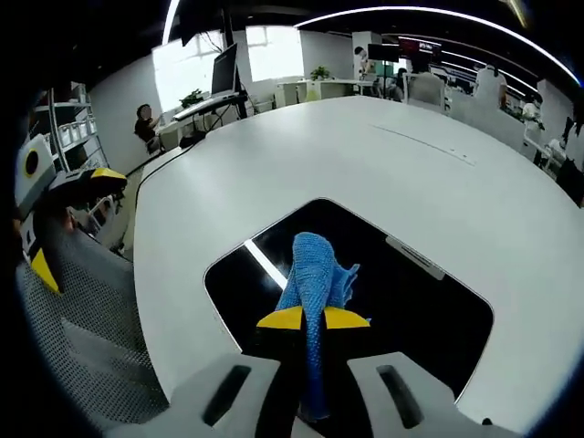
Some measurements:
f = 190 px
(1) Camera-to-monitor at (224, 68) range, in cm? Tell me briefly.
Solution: About 60.6 cm.
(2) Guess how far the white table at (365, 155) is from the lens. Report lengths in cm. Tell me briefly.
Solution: Roughly 30.2 cm from the viewpoint.
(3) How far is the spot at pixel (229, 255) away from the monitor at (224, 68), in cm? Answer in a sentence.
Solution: It comes to 88.7 cm.
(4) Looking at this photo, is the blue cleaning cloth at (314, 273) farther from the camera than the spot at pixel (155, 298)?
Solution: no
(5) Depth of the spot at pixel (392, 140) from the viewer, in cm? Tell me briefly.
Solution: Around 35.4 cm.
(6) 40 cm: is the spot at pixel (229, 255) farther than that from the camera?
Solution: no
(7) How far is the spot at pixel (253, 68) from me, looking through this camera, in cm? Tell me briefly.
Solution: Looks like 353.7 cm.
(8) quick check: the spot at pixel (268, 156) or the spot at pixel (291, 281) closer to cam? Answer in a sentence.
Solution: The spot at pixel (291, 281) is closest.
